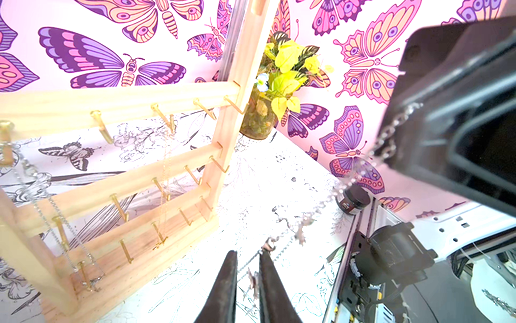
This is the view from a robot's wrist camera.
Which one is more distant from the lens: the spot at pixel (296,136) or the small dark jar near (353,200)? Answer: spot at pixel (296,136)
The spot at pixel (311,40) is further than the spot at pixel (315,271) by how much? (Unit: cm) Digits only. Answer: 19.9
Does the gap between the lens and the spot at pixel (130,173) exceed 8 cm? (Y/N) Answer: Y
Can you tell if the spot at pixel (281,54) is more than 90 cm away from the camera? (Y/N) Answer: N
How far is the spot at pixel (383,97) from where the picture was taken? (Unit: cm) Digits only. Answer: 51.8
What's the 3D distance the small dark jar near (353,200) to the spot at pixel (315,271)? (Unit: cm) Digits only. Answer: 22.5
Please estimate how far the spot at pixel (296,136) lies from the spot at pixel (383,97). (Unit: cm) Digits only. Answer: 29.9
